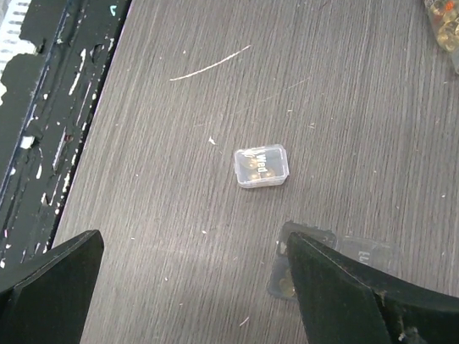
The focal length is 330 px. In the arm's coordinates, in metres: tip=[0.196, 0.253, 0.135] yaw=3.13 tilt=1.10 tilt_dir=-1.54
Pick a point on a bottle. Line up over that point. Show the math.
Bottle: at (450, 9)
Where the gripper would land: (208, 255)
Error right in the image ≈ 0.187 m
Error up in the image ≈ 0.178 m
Image right, in the arm's axes = (cos(yaw), sin(yaw)) = (cos(3.13), sin(3.13)) = (-1.000, 0.012)
Image up, in the arm's axes = (-sin(yaw), cos(yaw)) = (-0.012, -1.000)
Move = error right × image right + error up × image up = 0.187 × (-1.000, 0.012) + 0.178 × (-0.012, -1.000) = (-0.189, -0.176) m
Goal = tip + move = (0.196, 0.253) + (-0.189, -0.176) = (0.007, 0.077) m
Distance to move = √((-0.189)² + (-0.176)²) = 0.258 m
Lined up before moving (within 0.02 m)? 0.258 ≥ 0.02, so no
